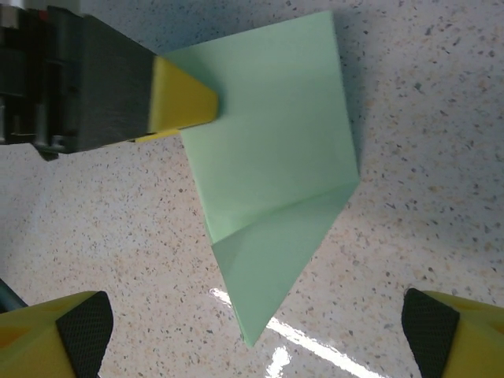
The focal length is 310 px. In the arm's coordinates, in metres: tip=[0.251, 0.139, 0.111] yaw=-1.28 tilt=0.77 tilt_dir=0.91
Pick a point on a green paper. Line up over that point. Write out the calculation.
Green paper: at (273, 164)
Where the gripper would land: (343, 272)
Error right in the picture: about -0.029 m
Error up in the picture: about 0.062 m
Picture right, in the arm's axes = (cos(yaw), sin(yaw)) = (cos(-1.28), sin(-1.28)) = (0.287, -0.958)
Picture up, in the arm's axes = (-sin(yaw), cos(yaw)) = (0.958, 0.287)
Move = error right * picture right + error up * picture up = -0.029 * (0.287, -0.958) + 0.062 * (0.958, 0.287) = (0.051, 0.046) m
New position = tip + move = (0.251, 0.139) + (0.051, 0.046) = (0.302, 0.185) m
Length of the move = sqrt(0.051^2 + 0.046^2) = 0.069 m
Already lined up (within 0.02 m)? 0.069 >= 0.02, so no
